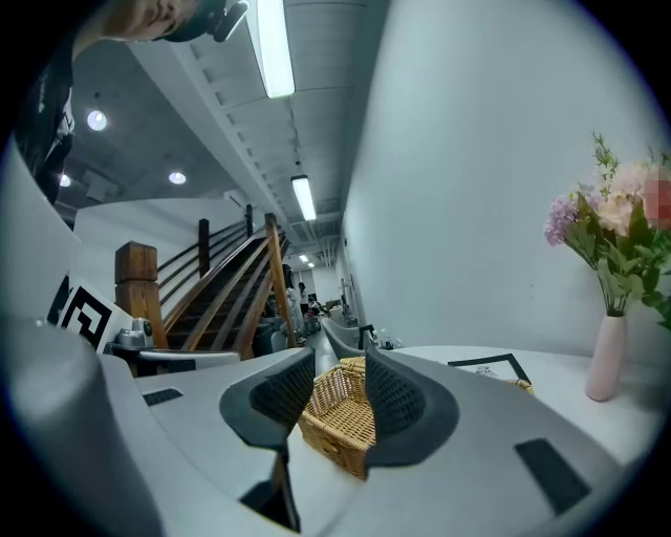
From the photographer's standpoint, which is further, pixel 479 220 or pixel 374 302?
pixel 374 302

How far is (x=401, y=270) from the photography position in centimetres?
102.2

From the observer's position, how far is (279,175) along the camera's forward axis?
6.728 feet

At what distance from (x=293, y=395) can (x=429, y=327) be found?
0.884 meters

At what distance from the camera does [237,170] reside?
1.456 m

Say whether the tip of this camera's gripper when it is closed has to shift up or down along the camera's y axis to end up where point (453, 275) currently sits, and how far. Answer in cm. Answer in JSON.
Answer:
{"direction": "up", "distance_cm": 3.6}

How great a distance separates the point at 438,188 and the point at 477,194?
0.187 meters

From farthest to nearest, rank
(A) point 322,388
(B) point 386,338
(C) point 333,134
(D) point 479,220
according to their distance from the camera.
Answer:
(C) point 333,134
(B) point 386,338
(D) point 479,220
(A) point 322,388

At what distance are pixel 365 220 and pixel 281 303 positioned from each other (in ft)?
5.873

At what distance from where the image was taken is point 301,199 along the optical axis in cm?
220.1

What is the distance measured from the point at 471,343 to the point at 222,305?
248.8 centimetres

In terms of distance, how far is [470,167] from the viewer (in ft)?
1.168

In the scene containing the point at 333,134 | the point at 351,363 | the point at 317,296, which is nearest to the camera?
the point at 351,363

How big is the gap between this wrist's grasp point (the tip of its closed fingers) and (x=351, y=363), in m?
0.230

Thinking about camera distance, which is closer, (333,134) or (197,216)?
(333,134)

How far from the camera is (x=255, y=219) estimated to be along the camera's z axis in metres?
5.156

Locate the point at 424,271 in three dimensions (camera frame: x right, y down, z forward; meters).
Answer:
(0.430, 0.001, 0.756)

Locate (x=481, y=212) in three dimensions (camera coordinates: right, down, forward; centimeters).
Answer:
(42.6, -17.6, 36.8)

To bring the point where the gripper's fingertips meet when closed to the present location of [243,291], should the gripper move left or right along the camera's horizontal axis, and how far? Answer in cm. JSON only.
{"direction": "left", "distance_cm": 92.9}

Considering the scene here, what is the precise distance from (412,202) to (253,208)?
6000 mm

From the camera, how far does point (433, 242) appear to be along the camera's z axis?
0.641 metres

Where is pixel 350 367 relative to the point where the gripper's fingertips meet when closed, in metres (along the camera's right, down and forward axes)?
(0.028, 0.133, 0.173)

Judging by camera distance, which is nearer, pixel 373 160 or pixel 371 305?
pixel 373 160

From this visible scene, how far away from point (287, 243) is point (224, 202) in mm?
2090

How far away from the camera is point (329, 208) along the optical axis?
10.652ft

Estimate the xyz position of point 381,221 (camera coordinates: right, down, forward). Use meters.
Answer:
(0.333, -0.394, 1.224)

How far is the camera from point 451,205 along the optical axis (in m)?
0.487
